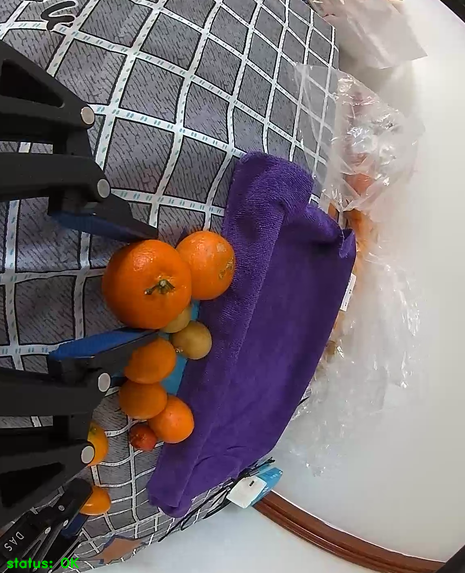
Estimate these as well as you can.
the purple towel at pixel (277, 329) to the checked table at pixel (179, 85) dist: 0.242 m
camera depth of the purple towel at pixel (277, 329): 0.268 m
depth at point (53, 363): 0.059 m
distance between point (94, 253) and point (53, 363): 0.067 m
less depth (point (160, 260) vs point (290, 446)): point (160, 260)
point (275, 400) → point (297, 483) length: 0.412 m
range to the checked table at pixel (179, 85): 0.108 m
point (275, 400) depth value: 0.337 m
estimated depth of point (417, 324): 0.310 m
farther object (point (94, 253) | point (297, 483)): point (297, 483)
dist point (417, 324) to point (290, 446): 0.336 m
